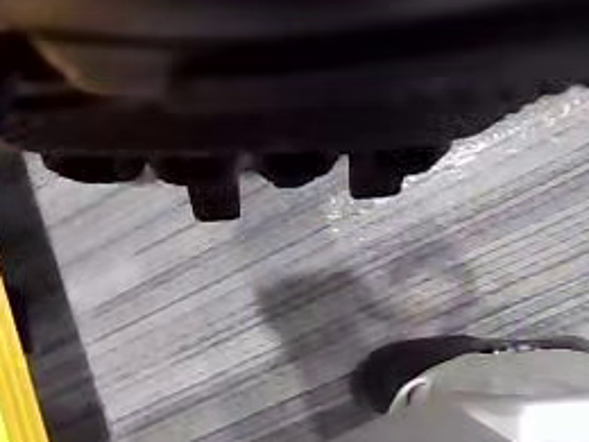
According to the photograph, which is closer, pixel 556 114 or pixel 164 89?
pixel 164 89

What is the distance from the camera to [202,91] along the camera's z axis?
0.208 feet

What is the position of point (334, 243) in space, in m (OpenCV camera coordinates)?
(0.037, 0.025, 0.654)

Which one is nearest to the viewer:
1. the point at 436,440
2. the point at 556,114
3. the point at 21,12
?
the point at 21,12

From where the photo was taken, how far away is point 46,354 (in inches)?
27.76

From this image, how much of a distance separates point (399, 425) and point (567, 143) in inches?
18.75

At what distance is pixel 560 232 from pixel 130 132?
1.939 ft

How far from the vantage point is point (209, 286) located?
0.68 metres

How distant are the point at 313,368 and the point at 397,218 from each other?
0.515 ft

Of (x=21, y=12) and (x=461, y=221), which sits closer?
(x=21, y=12)

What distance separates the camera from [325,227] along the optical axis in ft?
2.16

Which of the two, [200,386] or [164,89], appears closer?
[164,89]

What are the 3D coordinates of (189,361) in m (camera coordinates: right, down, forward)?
(-0.104, 0.144, 0.667)

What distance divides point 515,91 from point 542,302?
56.8 centimetres

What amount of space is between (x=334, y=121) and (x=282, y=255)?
1.944 feet

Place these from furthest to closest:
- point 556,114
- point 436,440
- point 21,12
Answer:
point 556,114
point 436,440
point 21,12

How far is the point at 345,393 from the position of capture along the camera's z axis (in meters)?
0.62

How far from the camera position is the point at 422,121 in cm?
7.6

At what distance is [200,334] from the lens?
0.67 m

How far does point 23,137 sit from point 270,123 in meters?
0.03

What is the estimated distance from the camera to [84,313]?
705 mm

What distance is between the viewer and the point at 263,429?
637 millimetres

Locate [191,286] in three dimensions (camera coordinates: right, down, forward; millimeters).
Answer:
(-103, 70, 681)
